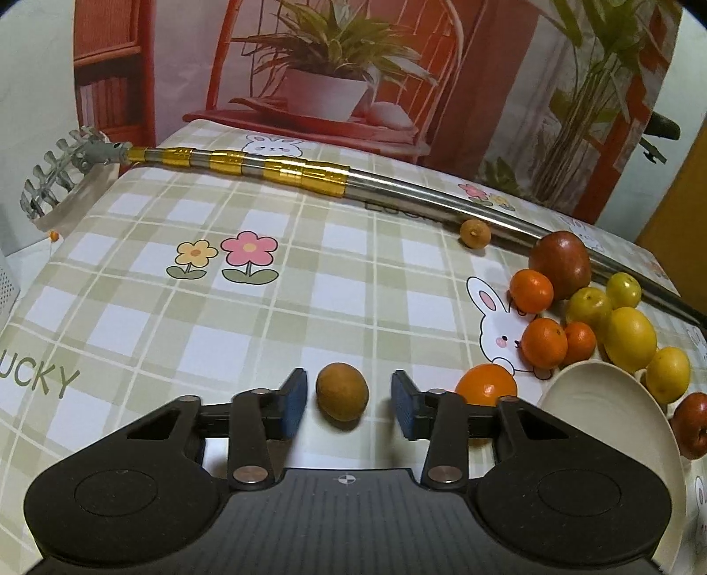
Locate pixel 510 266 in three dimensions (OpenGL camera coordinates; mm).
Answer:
(155, 30, -286)

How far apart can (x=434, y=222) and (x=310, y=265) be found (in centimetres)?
14.1

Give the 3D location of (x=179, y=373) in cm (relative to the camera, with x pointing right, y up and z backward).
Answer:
(-8.9, -4.0, -15.6)

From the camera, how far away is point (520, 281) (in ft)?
0.772

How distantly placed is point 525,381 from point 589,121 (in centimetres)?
63.3

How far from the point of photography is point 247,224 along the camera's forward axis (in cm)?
24.5

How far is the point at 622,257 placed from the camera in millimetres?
398

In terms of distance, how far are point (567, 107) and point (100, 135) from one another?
792 mm

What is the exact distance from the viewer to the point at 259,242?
0.234m

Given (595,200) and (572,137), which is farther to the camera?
(595,200)

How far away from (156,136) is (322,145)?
0.368 metres

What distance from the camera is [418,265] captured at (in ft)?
0.836

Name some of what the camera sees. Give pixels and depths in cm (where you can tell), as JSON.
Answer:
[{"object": "small brown fruit", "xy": [341, 390], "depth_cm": 14.0}, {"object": "large dark red apple", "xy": [561, 264], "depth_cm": 23.4}, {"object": "long metal telescopic pole", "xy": [398, 186], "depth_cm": 28.7}, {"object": "orange", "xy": [486, 384], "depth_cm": 15.5}, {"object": "cream plate", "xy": [619, 425]}, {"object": "desk", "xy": [177, 310], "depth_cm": 18.1}]

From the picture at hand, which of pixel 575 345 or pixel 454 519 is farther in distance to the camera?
pixel 575 345

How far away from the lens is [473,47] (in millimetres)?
408

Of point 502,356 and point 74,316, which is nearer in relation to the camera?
point 74,316

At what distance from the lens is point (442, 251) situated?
275 mm

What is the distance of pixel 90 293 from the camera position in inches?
6.70
